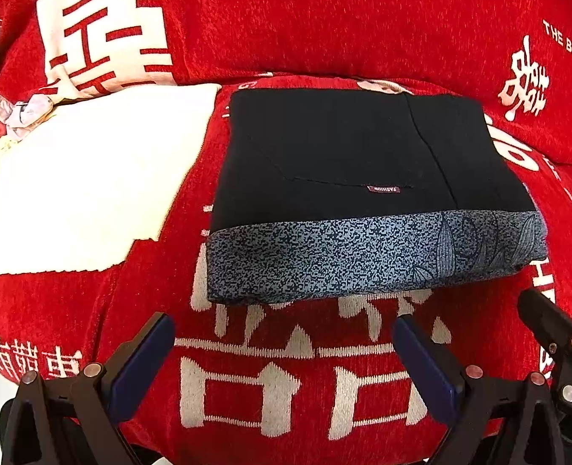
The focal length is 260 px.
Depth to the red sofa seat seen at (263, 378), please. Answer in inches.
approximately 6.2 in
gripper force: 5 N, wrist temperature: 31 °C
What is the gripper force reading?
The gripper force reading is 5 N.
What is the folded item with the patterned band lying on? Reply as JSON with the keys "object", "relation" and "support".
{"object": "folded item with patterned band", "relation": "on", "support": "sofa seat"}
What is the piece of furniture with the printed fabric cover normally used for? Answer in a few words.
Sitting on
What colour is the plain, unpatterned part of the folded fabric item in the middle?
The plain part of the folded fabric item is black.
